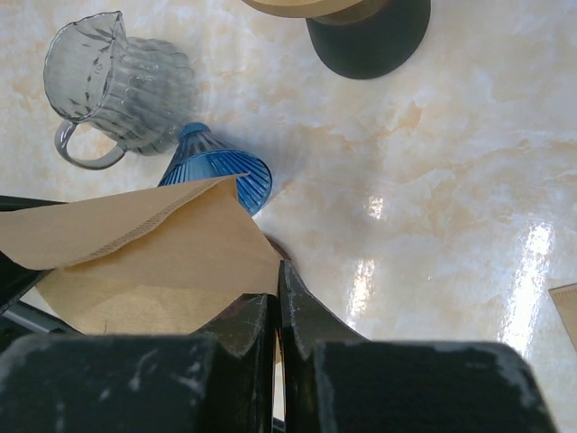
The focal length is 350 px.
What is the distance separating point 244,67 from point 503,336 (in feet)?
0.994

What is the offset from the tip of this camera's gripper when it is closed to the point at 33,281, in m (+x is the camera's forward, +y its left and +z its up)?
(0.004, 0.108, -0.007)

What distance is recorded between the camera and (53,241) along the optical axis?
0.134m

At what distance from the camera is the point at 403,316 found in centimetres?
27.4

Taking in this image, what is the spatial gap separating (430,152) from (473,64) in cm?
6.7

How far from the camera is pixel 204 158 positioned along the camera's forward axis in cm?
25.5

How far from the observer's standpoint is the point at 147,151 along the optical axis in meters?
0.335

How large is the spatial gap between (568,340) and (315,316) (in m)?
0.239

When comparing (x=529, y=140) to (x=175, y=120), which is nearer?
(x=529, y=140)

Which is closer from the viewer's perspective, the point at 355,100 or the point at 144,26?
the point at 355,100

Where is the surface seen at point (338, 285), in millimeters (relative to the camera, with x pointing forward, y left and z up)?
(293, -42, -55)

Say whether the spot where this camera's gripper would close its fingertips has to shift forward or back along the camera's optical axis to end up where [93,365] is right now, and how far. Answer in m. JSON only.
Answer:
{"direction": "back", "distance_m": 0.117}

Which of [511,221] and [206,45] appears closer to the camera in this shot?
[511,221]

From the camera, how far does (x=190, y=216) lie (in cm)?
14.7

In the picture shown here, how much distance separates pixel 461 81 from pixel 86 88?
0.317 m

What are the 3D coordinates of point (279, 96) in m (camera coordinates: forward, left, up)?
(0.309, 0.008, 0.107)

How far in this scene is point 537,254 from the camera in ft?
0.784

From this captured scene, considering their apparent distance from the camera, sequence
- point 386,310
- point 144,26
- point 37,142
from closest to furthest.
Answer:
point 386,310 → point 144,26 → point 37,142

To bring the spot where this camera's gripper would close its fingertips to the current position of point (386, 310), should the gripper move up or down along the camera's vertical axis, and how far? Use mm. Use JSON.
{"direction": "down", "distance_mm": 52}

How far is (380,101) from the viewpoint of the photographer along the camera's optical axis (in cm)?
27.6

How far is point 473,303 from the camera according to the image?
255 mm

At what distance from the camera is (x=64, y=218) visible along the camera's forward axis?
14.3cm

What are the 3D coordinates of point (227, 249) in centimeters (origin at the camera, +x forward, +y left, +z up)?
(14.3, 2.4, -1.2)

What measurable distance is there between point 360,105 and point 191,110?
15.2 cm

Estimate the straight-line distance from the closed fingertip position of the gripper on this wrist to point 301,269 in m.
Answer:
0.159

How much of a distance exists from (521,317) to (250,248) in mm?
211

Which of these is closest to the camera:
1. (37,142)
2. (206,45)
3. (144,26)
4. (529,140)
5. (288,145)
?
(529,140)
